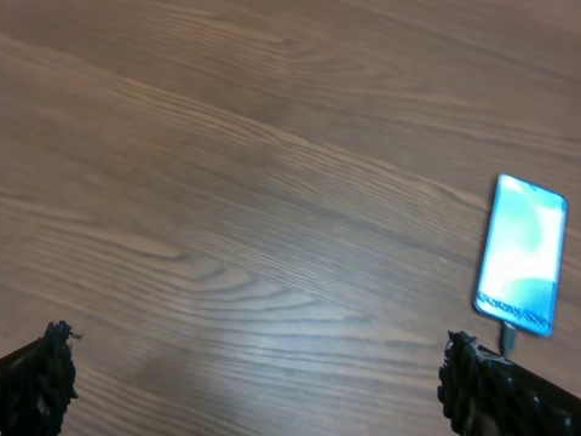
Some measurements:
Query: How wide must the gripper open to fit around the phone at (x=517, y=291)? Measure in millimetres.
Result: Best guess: 78 millimetres.
